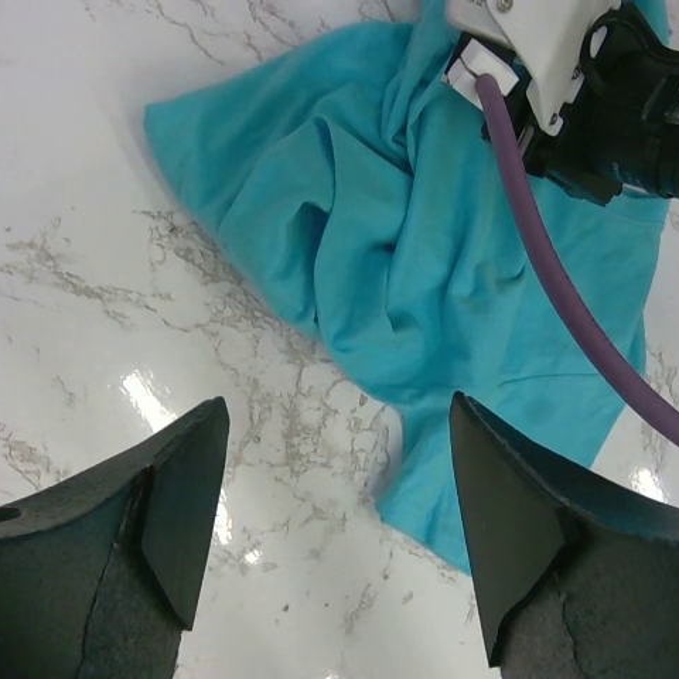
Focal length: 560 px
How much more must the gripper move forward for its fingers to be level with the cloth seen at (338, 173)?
approximately 6.9 in
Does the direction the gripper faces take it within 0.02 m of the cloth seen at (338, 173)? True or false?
false
